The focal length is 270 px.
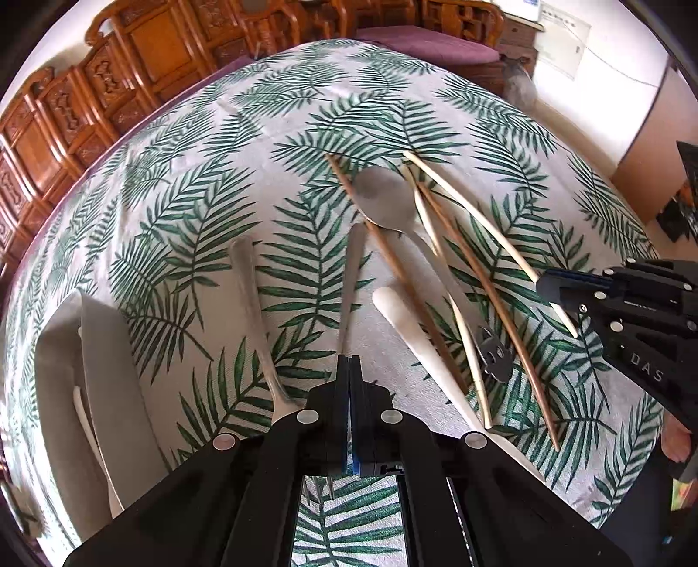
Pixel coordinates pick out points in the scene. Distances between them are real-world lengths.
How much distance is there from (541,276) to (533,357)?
5.1 cm

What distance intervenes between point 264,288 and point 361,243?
0.227ft

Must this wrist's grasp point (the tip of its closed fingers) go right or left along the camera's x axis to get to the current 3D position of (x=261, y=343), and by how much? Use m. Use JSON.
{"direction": "left", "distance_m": 0.052}

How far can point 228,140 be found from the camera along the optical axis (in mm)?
242

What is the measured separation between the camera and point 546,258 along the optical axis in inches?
6.08

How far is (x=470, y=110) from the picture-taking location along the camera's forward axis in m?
0.229

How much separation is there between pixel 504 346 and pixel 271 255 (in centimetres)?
15.9

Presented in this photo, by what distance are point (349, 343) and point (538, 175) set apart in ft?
0.751

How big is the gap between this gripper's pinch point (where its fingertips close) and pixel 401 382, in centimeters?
3.1

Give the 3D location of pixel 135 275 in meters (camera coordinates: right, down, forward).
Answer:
(-0.192, -0.019, 0.186)

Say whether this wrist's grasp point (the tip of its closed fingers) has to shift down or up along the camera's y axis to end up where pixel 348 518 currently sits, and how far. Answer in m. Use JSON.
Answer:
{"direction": "down", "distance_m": 0.086}

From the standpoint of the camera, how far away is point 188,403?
14.2 cm

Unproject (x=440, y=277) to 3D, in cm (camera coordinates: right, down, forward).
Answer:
(5.5, -1.2, 15.4)

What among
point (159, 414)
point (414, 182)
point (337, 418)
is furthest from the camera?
point (414, 182)

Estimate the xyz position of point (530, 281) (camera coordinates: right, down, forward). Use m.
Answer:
(0.122, -0.010, 0.150)

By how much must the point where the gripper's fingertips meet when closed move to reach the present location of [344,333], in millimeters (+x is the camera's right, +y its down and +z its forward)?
(-2, -14, 20)

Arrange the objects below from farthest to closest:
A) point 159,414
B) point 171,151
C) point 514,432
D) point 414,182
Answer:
1. point 171,151
2. point 414,182
3. point 159,414
4. point 514,432

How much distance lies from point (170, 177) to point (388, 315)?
0.279m

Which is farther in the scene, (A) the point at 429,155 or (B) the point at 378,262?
(A) the point at 429,155

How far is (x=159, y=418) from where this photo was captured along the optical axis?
5.44 inches

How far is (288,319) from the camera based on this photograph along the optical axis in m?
0.157

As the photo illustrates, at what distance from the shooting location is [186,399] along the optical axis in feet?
0.468

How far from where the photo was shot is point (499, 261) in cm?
15.7

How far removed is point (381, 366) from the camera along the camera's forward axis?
0.465 feet

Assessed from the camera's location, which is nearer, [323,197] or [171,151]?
[323,197]

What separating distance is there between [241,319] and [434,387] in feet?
0.401

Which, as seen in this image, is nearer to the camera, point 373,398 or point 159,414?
point 373,398
